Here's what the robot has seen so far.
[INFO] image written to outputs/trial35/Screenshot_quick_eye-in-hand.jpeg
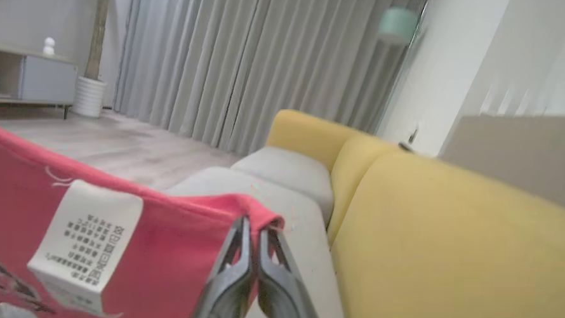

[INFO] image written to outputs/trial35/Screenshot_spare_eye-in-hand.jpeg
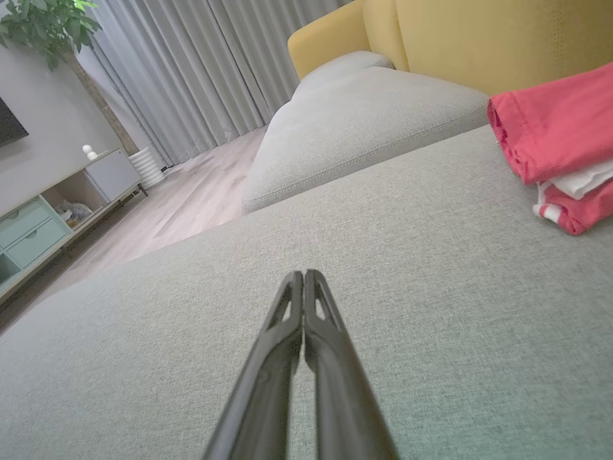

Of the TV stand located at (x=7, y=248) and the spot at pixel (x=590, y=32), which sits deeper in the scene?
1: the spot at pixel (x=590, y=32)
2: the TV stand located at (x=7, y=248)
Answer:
2
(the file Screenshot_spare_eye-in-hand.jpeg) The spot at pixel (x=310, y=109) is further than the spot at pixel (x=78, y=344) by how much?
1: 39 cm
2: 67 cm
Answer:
2
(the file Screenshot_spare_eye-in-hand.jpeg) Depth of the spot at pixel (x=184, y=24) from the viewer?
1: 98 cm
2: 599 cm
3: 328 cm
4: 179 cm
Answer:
3
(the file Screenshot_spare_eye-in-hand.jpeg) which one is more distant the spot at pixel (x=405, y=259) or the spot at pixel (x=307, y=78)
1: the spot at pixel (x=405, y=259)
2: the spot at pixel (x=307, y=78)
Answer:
2
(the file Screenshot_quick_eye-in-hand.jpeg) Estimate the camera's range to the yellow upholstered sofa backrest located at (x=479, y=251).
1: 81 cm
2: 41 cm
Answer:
2
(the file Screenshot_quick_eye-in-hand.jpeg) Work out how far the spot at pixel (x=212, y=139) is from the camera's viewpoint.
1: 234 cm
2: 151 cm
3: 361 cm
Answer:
3
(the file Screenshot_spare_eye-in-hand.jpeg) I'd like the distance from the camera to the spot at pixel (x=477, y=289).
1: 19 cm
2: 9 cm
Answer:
1
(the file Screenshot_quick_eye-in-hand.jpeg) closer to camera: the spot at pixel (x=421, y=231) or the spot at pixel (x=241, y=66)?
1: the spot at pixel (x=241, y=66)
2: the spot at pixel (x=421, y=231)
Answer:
2
